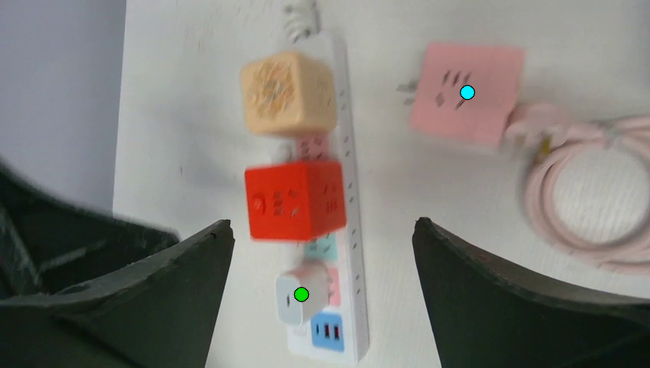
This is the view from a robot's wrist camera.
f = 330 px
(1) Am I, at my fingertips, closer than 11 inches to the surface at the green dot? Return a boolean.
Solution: True
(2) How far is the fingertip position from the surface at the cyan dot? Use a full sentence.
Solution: The gap from the gripper tips to the surface at the cyan dot is around 5.2 inches.
